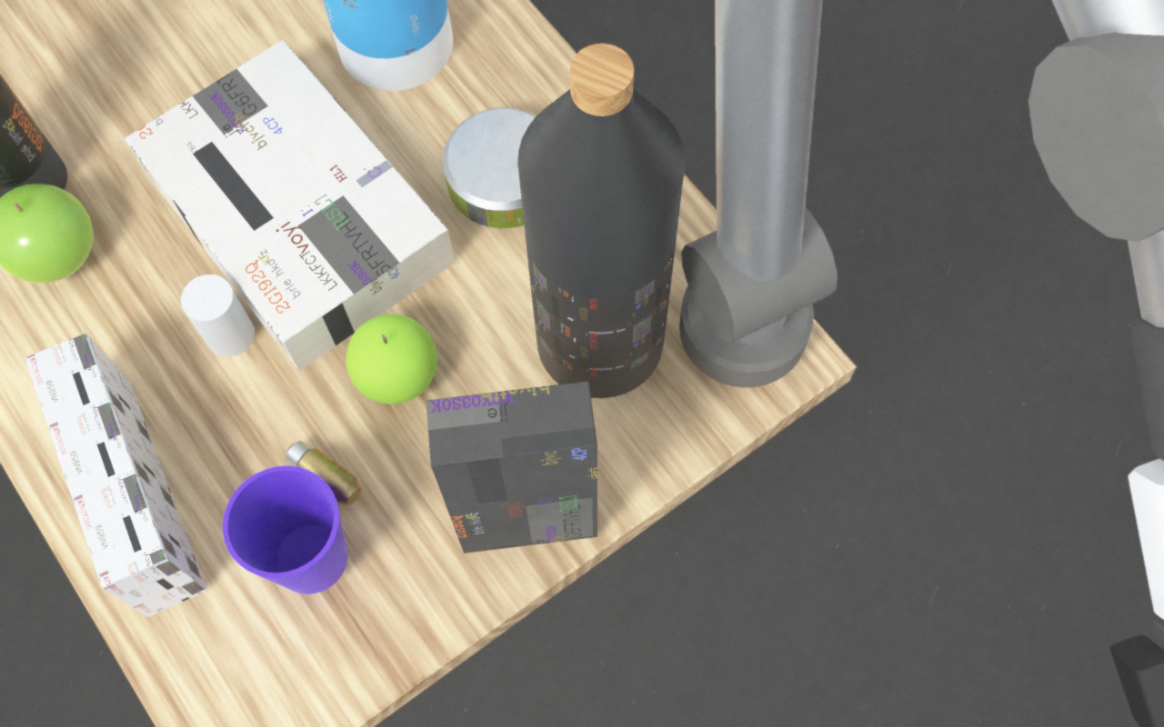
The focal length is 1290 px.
The camera is separated from the cup located at (x=286, y=529) by 32.6 inches.
From the viewpoint of this photo, the spot at pixel (x=195, y=574) is 32.0 inches away.
In this photo, of the box located at (x=293, y=203) and the bottle located at (x=601, y=225), the one closer to the camera is the bottle.
Looking through the camera, the spot at pixel (x=1027, y=547) is about 65.1 inches away.
Checking the spot at pixel (x=47, y=176) against the spot at pixel (x=723, y=281), the one with less depth is the spot at pixel (x=723, y=281).
The estimated depth of the spot at pixel (x=133, y=663) from the camera is 31.8 inches.
The spot at pixel (x=311, y=265) lies at roughly 33.8 inches from the camera.
